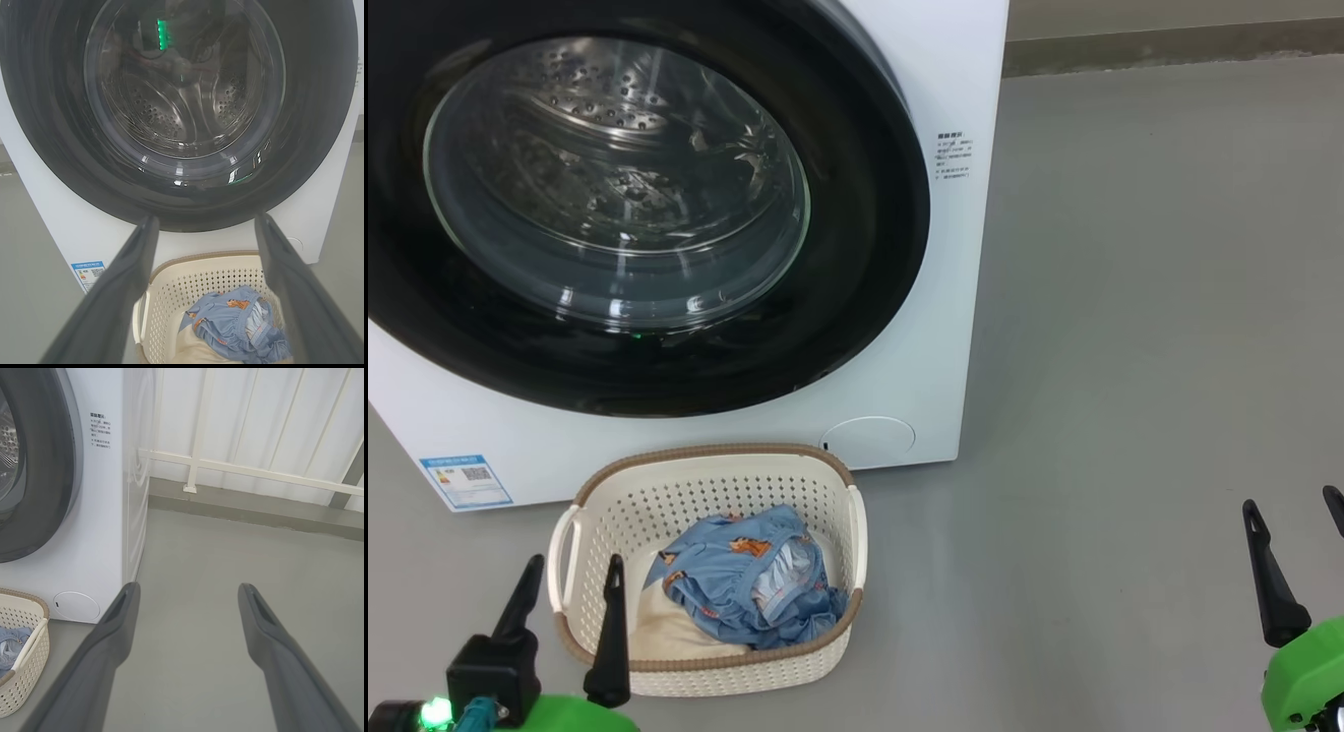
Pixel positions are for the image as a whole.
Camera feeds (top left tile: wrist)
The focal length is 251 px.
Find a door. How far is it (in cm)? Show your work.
Pixel: (42, 125)
Endpoints: (15, 116), (344, 116)
Span in pixels = 344 - 15 = 329 px
True span ~ 46.4 cm
Distance = focal length * true span / span in pixels = 251 * 46.4 / 329 = 35.4 cm
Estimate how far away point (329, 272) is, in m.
0.606
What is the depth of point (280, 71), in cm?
36.7
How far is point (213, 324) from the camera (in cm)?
42.4
